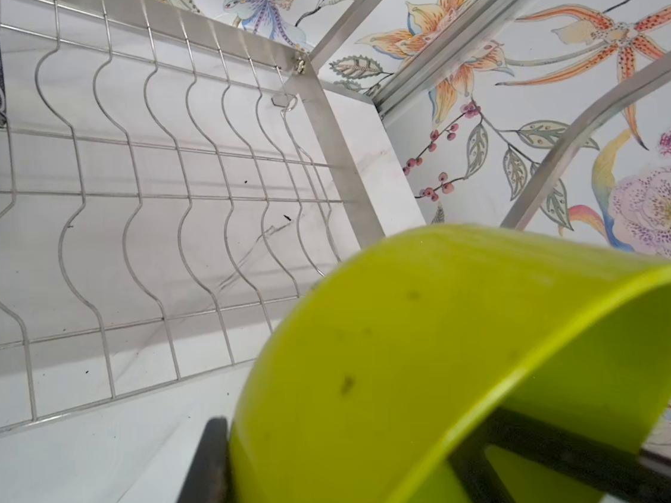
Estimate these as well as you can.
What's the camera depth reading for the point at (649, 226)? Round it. 52 centimeters
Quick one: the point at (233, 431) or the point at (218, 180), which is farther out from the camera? the point at (218, 180)
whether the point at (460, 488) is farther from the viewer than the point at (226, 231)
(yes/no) no
